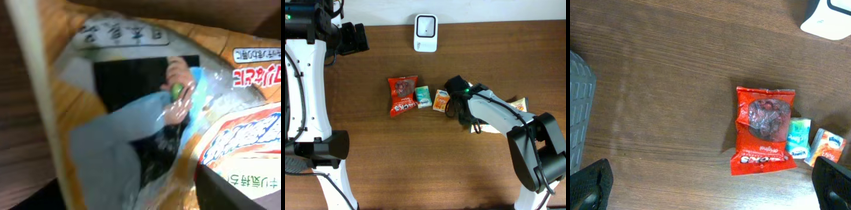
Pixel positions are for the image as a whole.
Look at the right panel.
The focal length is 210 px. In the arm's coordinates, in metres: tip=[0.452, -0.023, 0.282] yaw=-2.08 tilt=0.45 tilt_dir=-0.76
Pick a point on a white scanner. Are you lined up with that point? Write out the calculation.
White scanner: pixel (840, 8)
Where the gripper would land: (694, 111)
Offset right in the image ≈ 0.235 m
Offset up in the image ≈ 0.178 m
Image right, in the arm's axes = (cos(yaw), sin(yaw)) = (cos(-2.08), sin(-2.08)) = (-0.487, -0.873)
Image up, in the arm's axes = (-sin(yaw), cos(yaw)) = (0.873, -0.487)
Move = offset right · image right + offset up · image up = 0.235 · (-0.487, -0.873) + 0.178 · (0.873, -0.487) = (0.041, -0.292) m
New position = tip + move = (0.452, -0.023) + (0.041, -0.292) = (0.493, -0.315) m
Distance to move = √(0.041² + (-0.292)²) = 0.295 m
Lined up (within 0.02 m)? 0.295 ≥ 0.02, so no
